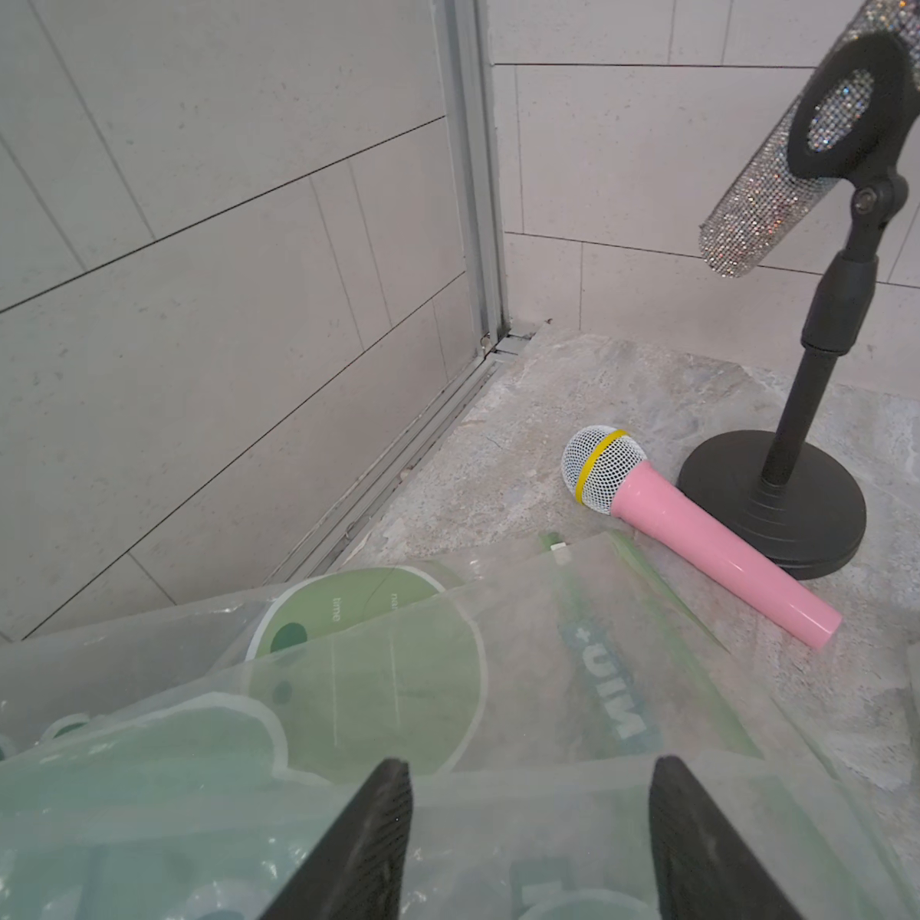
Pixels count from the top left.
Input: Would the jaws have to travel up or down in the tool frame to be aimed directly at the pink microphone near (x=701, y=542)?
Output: Down.
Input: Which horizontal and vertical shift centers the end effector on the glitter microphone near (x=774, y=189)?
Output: 11.4 cm to the right, 9.4 cm up.
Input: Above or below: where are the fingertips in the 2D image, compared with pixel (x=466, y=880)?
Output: Above.
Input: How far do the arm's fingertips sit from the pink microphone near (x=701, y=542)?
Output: 21.1 cm.
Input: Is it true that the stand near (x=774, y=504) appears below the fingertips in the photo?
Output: No.
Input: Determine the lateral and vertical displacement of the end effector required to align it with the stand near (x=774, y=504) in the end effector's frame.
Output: 14.6 cm to the right, 6.4 cm down.
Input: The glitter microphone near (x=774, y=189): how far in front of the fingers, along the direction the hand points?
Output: 21.2 cm.
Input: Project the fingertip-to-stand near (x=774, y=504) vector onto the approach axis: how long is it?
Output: 20.9 cm.
